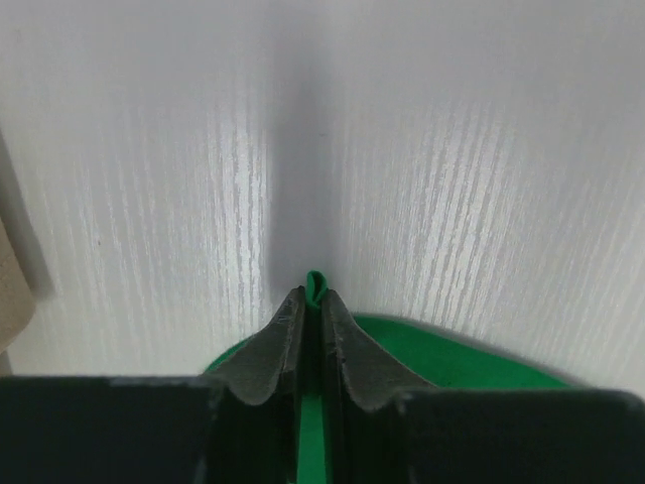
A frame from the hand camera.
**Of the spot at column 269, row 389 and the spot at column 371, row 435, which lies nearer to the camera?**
the spot at column 371, row 435

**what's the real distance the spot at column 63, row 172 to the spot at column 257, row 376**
10.4 centimetres

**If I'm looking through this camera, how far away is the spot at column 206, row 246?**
14.5 centimetres

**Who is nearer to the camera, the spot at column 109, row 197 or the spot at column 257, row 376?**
the spot at column 257, row 376

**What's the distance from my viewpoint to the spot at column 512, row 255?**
14.4 centimetres

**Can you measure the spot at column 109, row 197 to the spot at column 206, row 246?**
3.5 centimetres

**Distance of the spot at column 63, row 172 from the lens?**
13.7 centimetres

